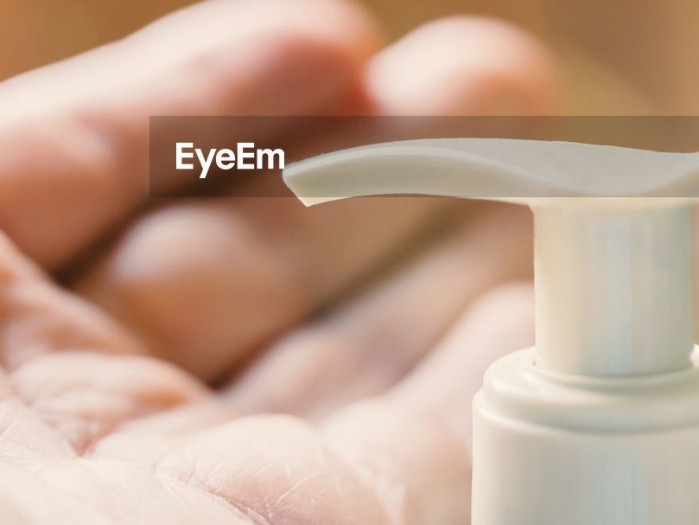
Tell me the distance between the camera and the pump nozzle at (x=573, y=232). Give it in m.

0.127

